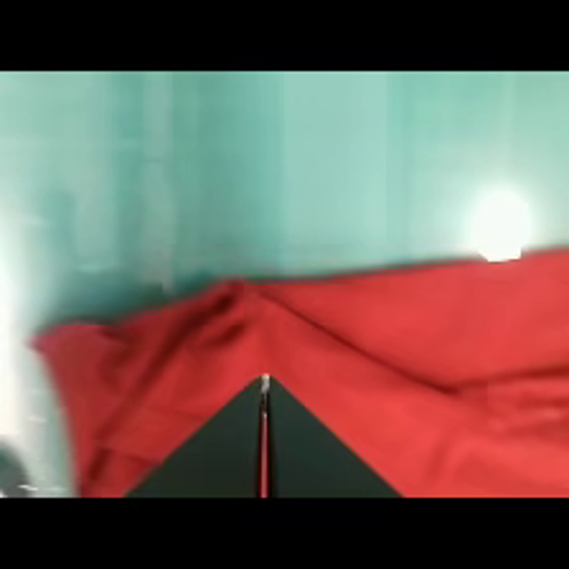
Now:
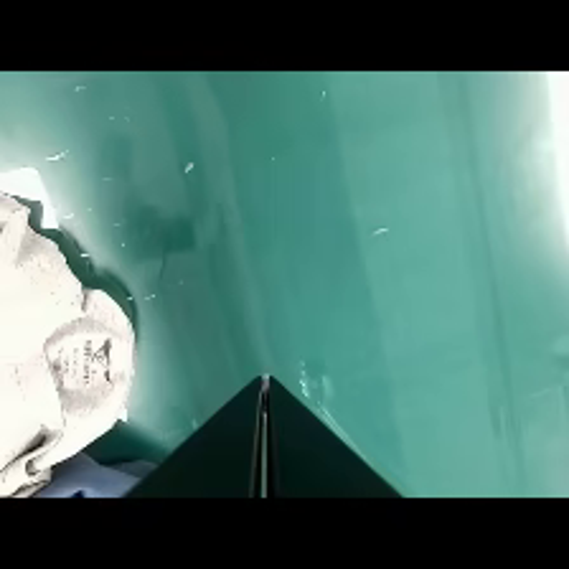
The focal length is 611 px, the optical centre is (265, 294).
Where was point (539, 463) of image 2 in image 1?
out of view
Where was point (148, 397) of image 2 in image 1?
out of view
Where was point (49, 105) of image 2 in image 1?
out of view
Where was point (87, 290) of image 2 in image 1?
out of view
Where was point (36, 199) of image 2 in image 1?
out of view
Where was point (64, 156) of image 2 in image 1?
out of view
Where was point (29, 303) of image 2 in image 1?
out of view
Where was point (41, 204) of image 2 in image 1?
out of view
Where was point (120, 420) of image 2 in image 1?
out of view
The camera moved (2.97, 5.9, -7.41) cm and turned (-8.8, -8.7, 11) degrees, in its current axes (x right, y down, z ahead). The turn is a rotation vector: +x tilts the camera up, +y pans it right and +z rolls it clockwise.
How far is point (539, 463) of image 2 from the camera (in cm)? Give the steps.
Same point in image 1: out of view, so can't triangulate
Estimated depth ~ 45.1 cm
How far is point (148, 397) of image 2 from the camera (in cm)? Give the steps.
Same point in image 1: out of view, so can't triangulate
Estimated depth ~ 37.6 cm
